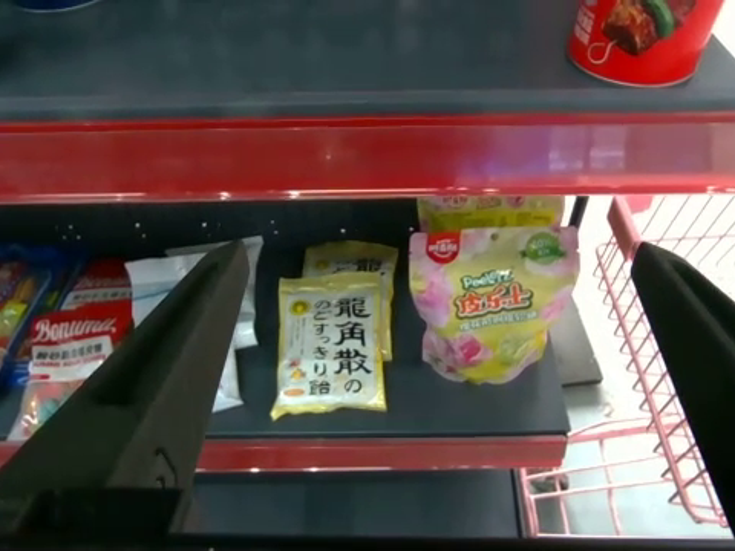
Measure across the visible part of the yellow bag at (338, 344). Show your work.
True size ≈ 12.4 cm
Edge pixels: (279, 347), (377, 343)
Size in the image = √((377 - 279)² + (347 - 343)²) = 98 px
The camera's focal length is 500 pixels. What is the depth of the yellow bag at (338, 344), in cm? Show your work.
Depth = focal length × true size / size in the image = 500 × 12.4 / 98 = 63.3 cm
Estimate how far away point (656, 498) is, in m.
1.001
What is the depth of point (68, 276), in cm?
70.6
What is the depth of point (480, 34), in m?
0.290
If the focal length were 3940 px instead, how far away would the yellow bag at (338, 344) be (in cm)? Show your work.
Depth = focal length × true size / size in the image = 3940 × 12.4 / 98 = 498.5 cm
